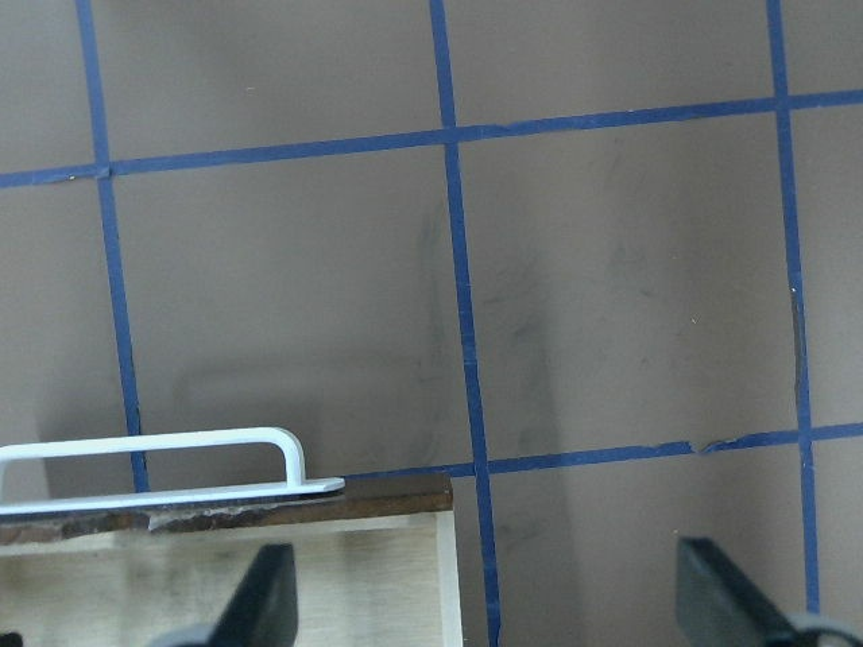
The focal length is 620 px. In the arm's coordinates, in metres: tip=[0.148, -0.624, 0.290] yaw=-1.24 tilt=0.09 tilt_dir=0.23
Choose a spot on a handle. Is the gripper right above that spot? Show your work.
Handle: at (294, 484)
Where the gripper would land: (449, 402)
Error right in the image ≈ -0.083 m
Error up in the image ≈ -0.023 m
Image right, in the arm's axes = (cos(yaw), sin(yaw)) = (cos(-1.24), sin(-1.24)) = (0.325, -0.946)
Image up, in the arm's axes = (-sin(yaw), cos(yaw)) = (0.946, 0.325)
Move = error right * image right + error up * image up = -0.083 * (0.325, -0.946) + (-0.023) * (0.946, 0.325) = (-0.049, 0.071) m
Target = tip + move = (0.148, -0.624) + (-0.049, 0.071) = (0.099, -0.553) m
Length of the move = sqrt((-0.049)^2 + 0.071^2) = 0.086 m
Lined up (within 0.02 m)? 0.086 >= 0.02, so no
